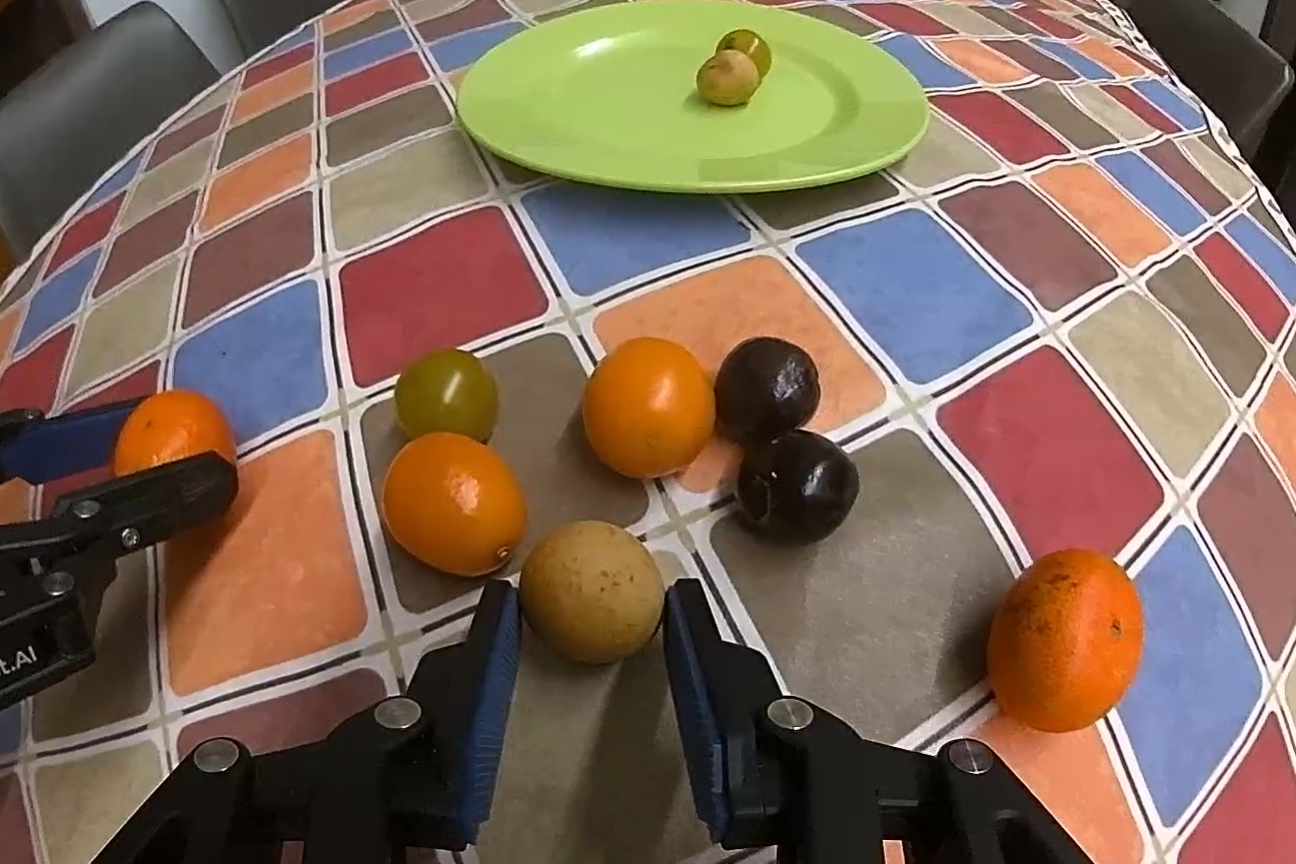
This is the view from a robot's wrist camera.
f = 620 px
Prompt: If a hook dragged the green tomato at (445, 394) horizontally until it lined up with the picture's centre, would it move right or left?
A: right B: left
Response: A

Prompt: If a level laser beam moves downward across the image from its top, which of the round brown fruit at (593, 593) or the green tomato at (445, 394) does it cross first?
A: the round brown fruit B: the green tomato
Response: B

Prompt: Scanning this photo from top to bottom, which do you reach first, the green tomato at (445, 394) or the round brown fruit at (593, 593)?
A: the round brown fruit B: the green tomato
Response: B

